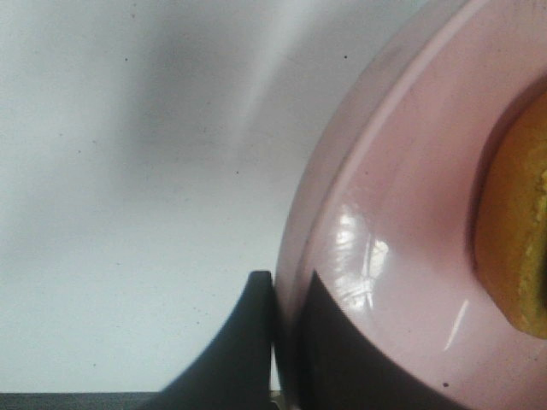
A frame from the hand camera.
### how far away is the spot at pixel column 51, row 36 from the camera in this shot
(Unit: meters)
About 0.146 m.

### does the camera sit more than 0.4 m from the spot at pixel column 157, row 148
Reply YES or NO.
NO.

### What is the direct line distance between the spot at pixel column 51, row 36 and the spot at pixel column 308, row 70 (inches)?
About 4.2 in.

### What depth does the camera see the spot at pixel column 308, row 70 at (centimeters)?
About 20.0 cm.

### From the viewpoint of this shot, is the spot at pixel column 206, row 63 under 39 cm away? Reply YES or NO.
YES.

